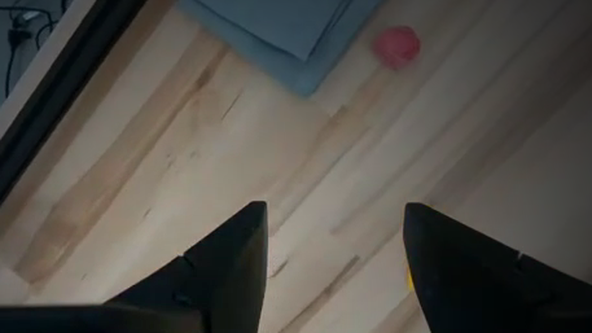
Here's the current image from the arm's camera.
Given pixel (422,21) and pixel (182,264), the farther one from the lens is pixel (422,21).
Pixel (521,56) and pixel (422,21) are 74 millimeters apart.
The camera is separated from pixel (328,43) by 282 millimeters.
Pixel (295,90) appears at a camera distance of 291 millimeters.
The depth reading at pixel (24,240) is 338 millimeters.
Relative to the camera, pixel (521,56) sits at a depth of 290 millimeters.
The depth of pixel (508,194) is 313 millimeters.
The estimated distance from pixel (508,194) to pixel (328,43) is 176 millimeters.
